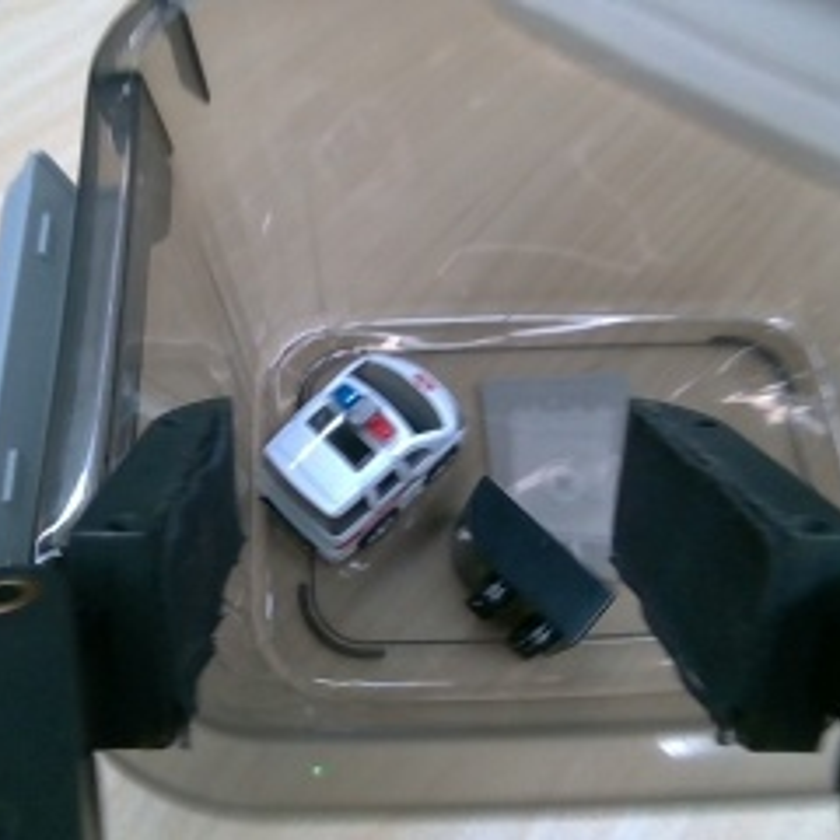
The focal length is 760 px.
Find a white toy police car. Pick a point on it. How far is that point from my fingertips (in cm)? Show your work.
Where the fingertips would meet: pixel (428, 470), depth ≈ 11.4 cm
White toy police car: pixel (362, 449), depth ≈ 21.0 cm
Ahead = object depth - fingertip depth = 21.0 - 11.4 = 9.6 cm
Right of the fingertips ≈ -1.0 cm
Down from the fingertips ≈ 0.1 cm
Distance = √(ahead² + right² + down²) = √(9.6² + (-1.0)² + 0.1²) = 9.7 cm
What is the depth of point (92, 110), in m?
0.147
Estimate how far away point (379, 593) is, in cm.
23.6
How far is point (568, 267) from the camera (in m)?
0.283
